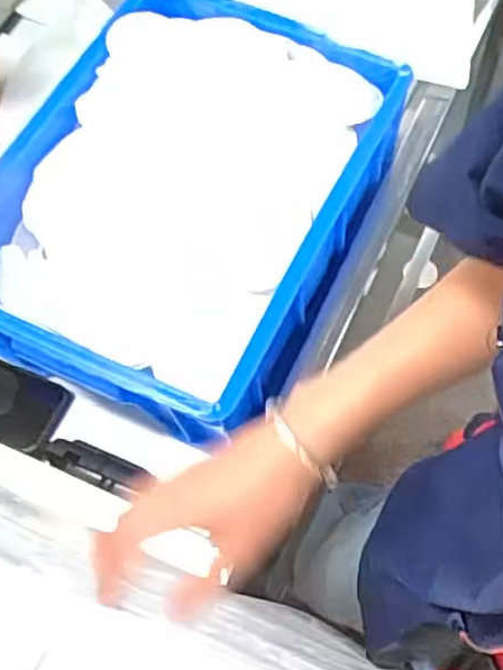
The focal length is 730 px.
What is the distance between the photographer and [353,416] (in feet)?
1.30

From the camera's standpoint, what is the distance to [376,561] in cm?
50.6

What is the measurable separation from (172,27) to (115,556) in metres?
0.55

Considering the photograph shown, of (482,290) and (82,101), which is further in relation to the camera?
(82,101)

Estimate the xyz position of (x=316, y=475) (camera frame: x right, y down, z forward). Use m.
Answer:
(0.035, 0.076, 0.394)

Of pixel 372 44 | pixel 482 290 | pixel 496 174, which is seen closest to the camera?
pixel 496 174

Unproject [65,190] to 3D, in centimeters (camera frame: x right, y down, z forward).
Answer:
(-17.4, -13.6, 71.3)

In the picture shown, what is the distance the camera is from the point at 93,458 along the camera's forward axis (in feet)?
2.25

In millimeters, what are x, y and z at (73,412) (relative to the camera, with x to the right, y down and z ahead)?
(-173, 76, 731)

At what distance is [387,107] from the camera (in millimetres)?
697

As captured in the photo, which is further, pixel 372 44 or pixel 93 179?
pixel 372 44

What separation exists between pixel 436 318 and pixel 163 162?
42.2 cm

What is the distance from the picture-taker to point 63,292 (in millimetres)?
683

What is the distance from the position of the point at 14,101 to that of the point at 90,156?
248 millimetres

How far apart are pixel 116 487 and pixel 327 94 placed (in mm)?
437

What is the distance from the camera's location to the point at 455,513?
43.8 centimetres

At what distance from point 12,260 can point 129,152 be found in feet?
0.51

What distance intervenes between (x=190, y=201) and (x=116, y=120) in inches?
4.16

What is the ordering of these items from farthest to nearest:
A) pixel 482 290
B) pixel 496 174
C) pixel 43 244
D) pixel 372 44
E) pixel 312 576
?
1. pixel 372 44
2. pixel 312 576
3. pixel 43 244
4. pixel 482 290
5. pixel 496 174

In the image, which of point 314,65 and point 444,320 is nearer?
point 444,320

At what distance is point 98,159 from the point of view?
72.5 centimetres

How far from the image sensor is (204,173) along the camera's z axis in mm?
744

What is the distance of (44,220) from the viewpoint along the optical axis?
700 mm
